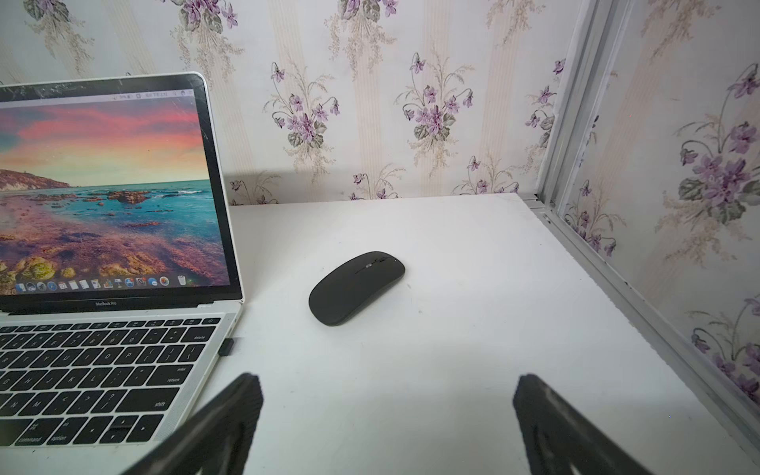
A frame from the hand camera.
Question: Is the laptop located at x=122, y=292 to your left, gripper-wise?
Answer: yes

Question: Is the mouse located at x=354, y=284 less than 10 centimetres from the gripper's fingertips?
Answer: no

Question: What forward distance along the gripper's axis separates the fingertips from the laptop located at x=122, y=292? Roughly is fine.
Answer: about 17 centimetres

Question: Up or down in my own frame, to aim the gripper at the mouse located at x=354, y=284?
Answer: down

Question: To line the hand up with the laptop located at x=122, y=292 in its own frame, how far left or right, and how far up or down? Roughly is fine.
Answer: left: 28 centimetres, then down: 9 centimetres

